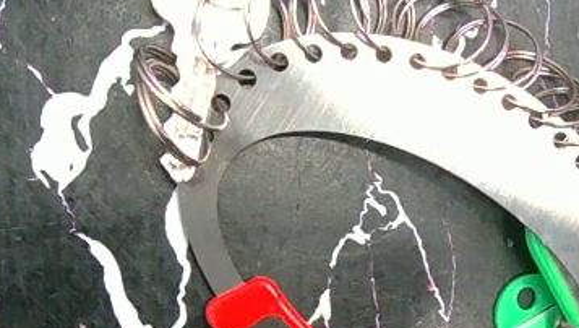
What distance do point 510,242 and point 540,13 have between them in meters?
0.061

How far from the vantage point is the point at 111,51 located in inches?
6.51

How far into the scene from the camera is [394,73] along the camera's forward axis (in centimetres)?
16.8

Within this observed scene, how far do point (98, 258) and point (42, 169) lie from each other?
0.022 metres

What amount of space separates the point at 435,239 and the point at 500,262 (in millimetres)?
19

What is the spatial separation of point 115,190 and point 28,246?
0.84 inches

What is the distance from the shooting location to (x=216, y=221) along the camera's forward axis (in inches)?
6.58

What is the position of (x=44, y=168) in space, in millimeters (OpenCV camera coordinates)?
(-51, 2, 162)

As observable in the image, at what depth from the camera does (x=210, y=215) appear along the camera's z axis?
0.548ft

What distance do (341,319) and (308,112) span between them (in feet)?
0.165

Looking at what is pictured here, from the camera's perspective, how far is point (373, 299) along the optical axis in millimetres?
172

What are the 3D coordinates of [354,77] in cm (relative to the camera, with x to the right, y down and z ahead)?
(1.6, -2.0, 16.9)

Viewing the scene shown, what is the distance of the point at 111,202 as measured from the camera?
16.4 cm

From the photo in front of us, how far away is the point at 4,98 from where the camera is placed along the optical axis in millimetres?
162

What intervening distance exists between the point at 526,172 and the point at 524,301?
36 millimetres

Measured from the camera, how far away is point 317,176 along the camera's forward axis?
6.73 inches

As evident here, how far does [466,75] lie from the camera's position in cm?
16.7

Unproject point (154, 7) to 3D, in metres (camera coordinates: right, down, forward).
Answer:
(-0.028, -0.034, 0.167)
